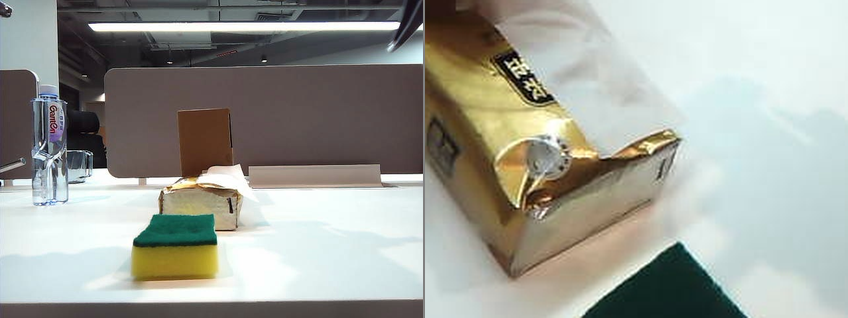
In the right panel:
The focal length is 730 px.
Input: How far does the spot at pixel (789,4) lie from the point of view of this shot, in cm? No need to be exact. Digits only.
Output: 59
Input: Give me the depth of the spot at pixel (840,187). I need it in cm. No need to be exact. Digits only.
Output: 48
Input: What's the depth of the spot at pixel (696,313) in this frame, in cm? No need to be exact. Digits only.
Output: 36
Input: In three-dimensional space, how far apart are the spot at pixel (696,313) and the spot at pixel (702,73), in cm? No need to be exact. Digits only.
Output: 20
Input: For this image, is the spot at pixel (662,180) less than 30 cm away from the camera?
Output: No
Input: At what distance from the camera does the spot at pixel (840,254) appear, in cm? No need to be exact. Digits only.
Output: 44
